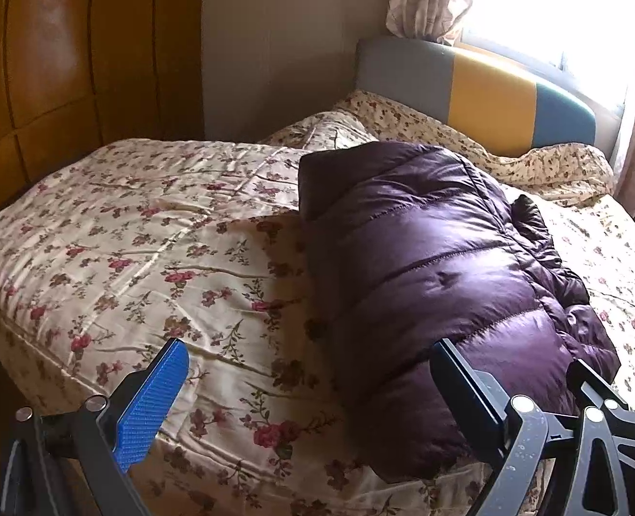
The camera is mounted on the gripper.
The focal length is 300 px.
How far off is the surface at 415,369 from whoever took this picture?
a) 9.7 inches b) 5.5 inches c) 17.3 inches d) 3.1 inches
b)

How far off is the surface at 500,380 from whoever took this picture?
a) 4.6 inches b) 0.9 inches c) 2.7 inches d) 1.6 inches
a)

How far off is the surface at 505,277 from whoever took this picture?
a) 38.4 inches b) 21.5 inches c) 12.1 inches d) 6.7 inches
d)

